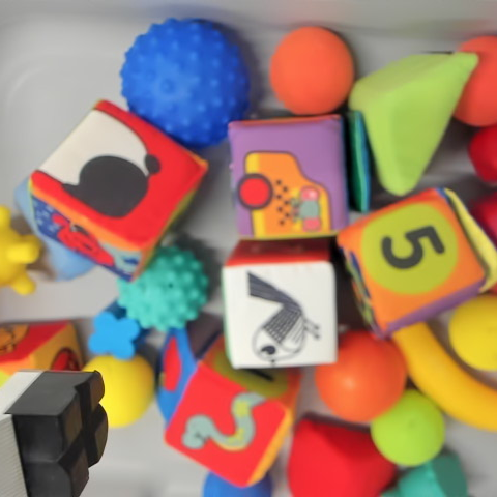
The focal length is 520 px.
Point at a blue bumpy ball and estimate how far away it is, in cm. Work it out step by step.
Position in the image: (187, 79)
Opposite edges: (158, 129), (223, 29)
Apparent size = √((223 − 158)² + (129 − 29)²) = 119 px
Actual size ≈ 8.1 cm
Depth = focal length × actual size ÷ apparent size = 520 × 8.1 ÷ 119 = 35.4 cm
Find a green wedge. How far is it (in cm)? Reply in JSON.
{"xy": [410, 114], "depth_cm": 33.9}
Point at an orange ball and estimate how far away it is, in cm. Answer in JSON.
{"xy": [361, 375], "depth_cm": 40.4}
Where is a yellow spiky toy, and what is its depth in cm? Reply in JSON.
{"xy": [3, 252], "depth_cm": 39.8}
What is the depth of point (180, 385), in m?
0.409
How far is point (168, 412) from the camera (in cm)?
41.7
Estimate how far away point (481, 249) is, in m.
0.358
